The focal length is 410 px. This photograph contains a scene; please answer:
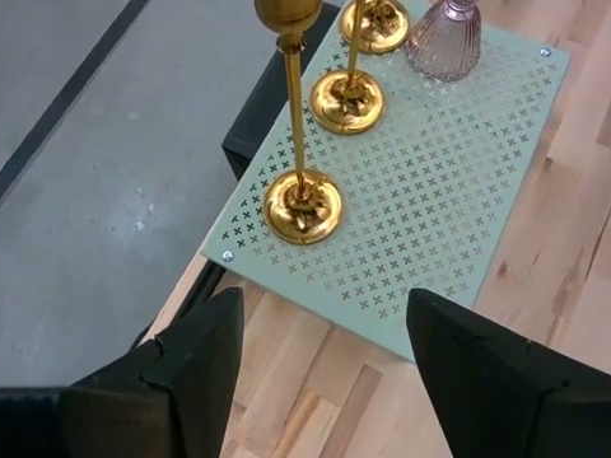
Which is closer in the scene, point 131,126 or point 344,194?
point 344,194

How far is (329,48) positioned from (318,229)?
18.4cm

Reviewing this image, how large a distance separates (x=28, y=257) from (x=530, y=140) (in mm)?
1516

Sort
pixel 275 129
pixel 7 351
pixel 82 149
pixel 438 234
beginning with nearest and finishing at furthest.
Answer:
pixel 438 234
pixel 275 129
pixel 7 351
pixel 82 149

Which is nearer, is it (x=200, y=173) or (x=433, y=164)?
(x=433, y=164)

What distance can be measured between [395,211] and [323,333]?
0.176 m

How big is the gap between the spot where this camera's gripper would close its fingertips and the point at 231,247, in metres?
0.245

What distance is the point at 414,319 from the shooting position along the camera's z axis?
0.104 meters

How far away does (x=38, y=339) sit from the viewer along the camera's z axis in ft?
4.182

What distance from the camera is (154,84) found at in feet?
4.994

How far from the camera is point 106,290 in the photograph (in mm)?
1308

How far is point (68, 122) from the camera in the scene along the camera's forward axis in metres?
1.495

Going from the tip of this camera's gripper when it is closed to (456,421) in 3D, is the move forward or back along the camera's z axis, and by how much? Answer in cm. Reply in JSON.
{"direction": "back", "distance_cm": 2.7}

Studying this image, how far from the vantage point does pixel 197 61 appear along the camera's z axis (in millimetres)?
1543

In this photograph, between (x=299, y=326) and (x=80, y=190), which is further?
(x=80, y=190)

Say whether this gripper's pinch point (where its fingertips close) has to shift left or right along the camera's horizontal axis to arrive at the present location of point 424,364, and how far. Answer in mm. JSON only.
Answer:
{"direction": "right", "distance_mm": 22}

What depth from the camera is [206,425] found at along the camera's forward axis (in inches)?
2.95

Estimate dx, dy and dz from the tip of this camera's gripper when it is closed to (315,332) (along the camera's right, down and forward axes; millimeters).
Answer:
(4, 95, 347)

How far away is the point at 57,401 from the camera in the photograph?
0.034 m

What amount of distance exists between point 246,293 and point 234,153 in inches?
25.79

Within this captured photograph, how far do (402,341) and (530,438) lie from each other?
268 mm

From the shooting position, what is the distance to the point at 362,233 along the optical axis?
34.7 centimetres

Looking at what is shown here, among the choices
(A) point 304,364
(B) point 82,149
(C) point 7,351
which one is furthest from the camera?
(B) point 82,149

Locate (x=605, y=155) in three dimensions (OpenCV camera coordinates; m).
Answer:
(0.359, -0.088, 0.505)

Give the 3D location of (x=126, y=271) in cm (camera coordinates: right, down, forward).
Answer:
(-58.6, 14.0, 132.3)

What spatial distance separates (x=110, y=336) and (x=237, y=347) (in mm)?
1352

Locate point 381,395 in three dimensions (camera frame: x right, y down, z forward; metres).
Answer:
(0.080, 0.176, 0.436)
